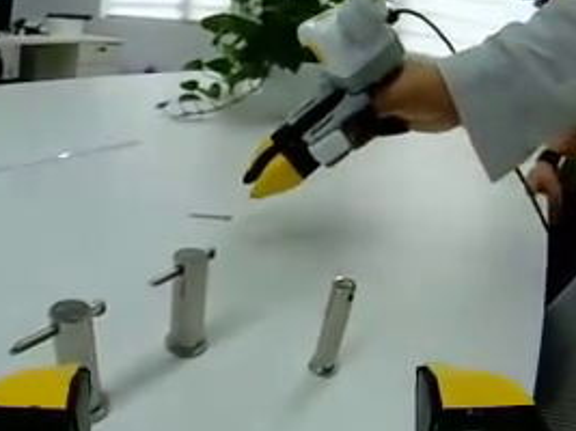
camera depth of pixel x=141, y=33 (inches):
138
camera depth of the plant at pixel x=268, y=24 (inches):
34
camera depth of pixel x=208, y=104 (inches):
38
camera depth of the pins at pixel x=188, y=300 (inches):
10
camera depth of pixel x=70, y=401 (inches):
3
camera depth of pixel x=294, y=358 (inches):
11
